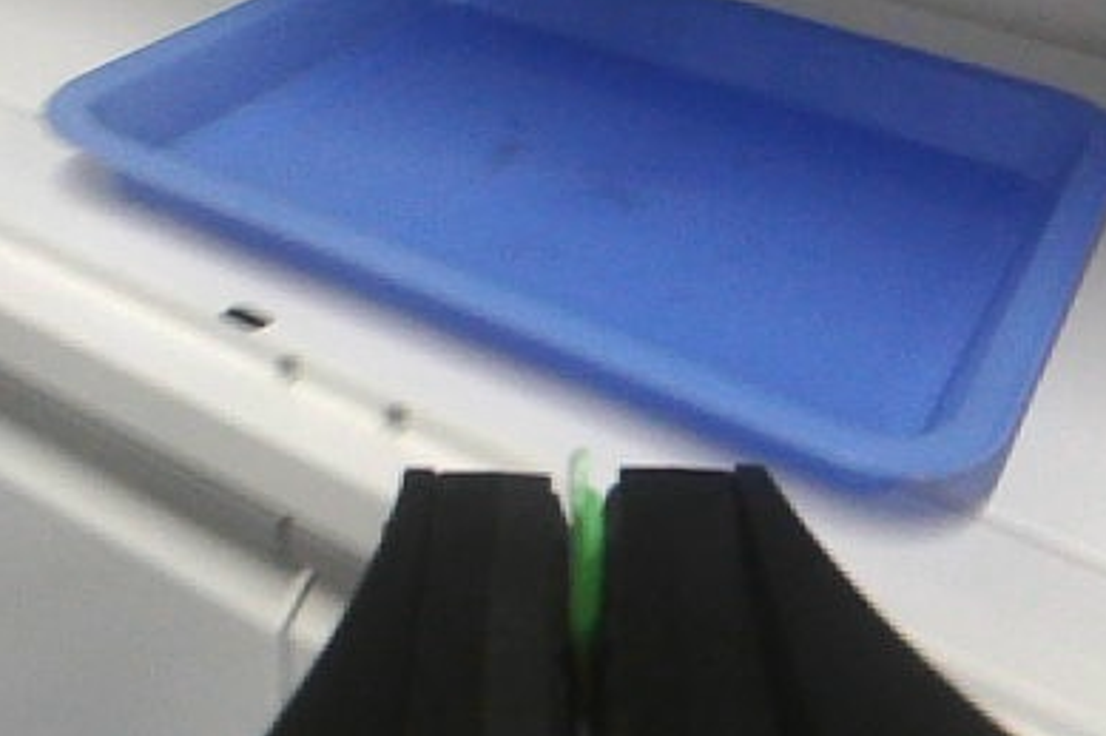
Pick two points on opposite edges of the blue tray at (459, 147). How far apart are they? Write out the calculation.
True size ≈ 32.7 cm
Edges: (129, 55), (1063, 317)
Size in the image = √((1063 − 129)² + (317 − 55)²) = 970 px
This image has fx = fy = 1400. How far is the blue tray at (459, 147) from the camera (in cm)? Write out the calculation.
Depth = focal length × true size / size in the image = 1400 × 32.7 / 970 = 47.2 cm
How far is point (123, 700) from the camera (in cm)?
46.8
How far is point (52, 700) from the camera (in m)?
0.489
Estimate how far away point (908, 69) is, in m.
0.562
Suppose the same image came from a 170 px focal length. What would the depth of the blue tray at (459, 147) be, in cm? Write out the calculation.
Depth = focal length × true size / size in the image = 170 × 32.7 / 970 = 5.7 cm
